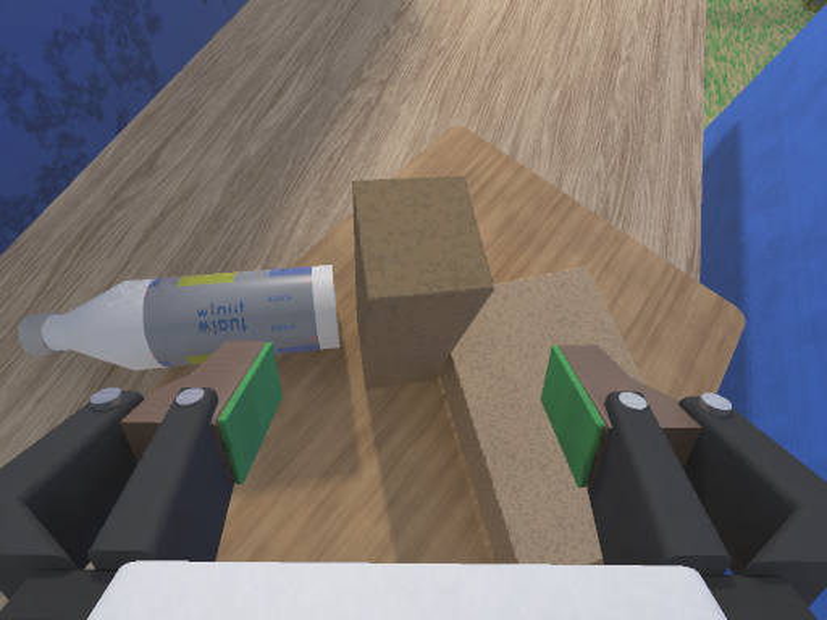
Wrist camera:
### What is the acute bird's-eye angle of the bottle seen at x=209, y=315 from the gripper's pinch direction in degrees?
10 deg

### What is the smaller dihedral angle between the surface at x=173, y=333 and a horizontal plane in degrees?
38 deg

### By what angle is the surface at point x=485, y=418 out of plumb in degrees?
90 deg

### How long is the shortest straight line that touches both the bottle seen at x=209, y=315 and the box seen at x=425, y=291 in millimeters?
16 millimeters

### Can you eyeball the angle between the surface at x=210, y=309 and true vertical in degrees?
76 deg

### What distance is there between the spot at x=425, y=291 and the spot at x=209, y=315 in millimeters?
177 millimeters

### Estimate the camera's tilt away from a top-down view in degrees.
25 deg

